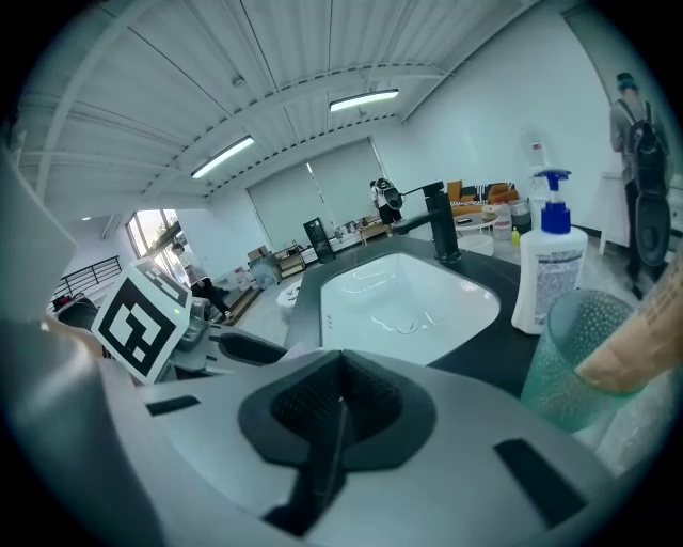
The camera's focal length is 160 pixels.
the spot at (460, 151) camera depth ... 7 ft
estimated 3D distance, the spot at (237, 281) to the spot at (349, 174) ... 12 ft
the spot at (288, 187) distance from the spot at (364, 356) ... 14 ft
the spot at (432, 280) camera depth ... 1 ft
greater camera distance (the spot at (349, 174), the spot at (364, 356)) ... the spot at (349, 174)
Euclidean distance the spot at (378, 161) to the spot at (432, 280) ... 13 ft
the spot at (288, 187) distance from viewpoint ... 11 ft
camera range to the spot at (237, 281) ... 12 ft
